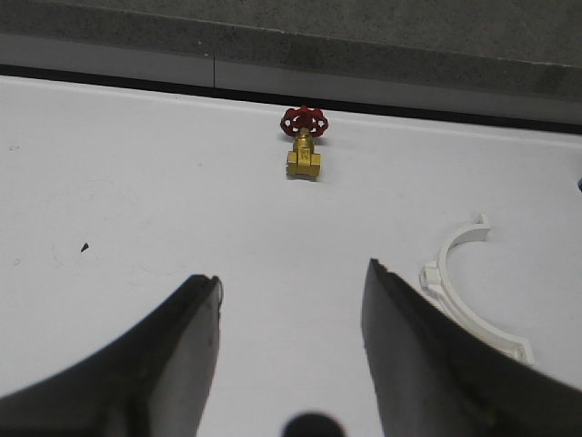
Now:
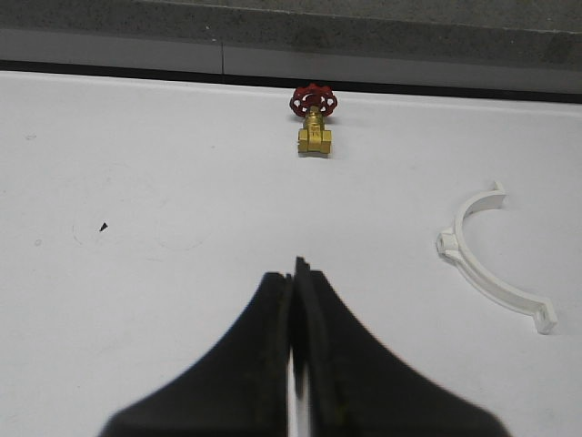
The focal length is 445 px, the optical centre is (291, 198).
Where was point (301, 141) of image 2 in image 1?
[290, 164]
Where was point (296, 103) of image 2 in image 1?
[287, 123]
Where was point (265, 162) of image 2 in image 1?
[252, 183]
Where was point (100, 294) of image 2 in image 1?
[77, 320]
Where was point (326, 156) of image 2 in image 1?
[315, 179]
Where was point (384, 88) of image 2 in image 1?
[376, 109]
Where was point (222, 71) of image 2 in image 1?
[214, 85]
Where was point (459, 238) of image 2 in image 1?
[442, 273]
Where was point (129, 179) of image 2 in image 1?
[113, 197]
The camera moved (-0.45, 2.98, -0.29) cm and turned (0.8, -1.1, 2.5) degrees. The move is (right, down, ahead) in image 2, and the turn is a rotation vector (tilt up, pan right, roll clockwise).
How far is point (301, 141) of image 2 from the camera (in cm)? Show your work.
In image 1: (290, 164)
Lens distortion: small
With the camera's turn undone = (290, 164) rotated by (-0.8, 1.1, -2.5) degrees = (297, 170)
Parallax in y = 170 - 141 = 29 px
Pixels from centre = 170 - 198 = -28 px
Depth = (focal length × move down - pixels from centre × move ahead) / parallax = (445 × 2.98 - (-28) × (-0.29)) / 29 = (1326.1 - 8.12) / 29 = 1317.98 / 29 = 45.4 cm
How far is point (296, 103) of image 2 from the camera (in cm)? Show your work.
In image 1: (287, 123)
Lens distortion: small
With the camera's turn undone = (287, 123) rotated by (-0.8, 1.1, -2.5) degrees = (292, 129)
Parallax in y = 129 - 103 = 26 px
Pixels from centre = 129 - 198 = -69 px
Depth = (focal length × move down - pixels from centre × move ahead) / parallax = (445 × 2.98 - (-69) × (-0.29)) / 26 = (1326.1 - 20.01) / 26 = 1306.09 / 26 = 50.2 cm
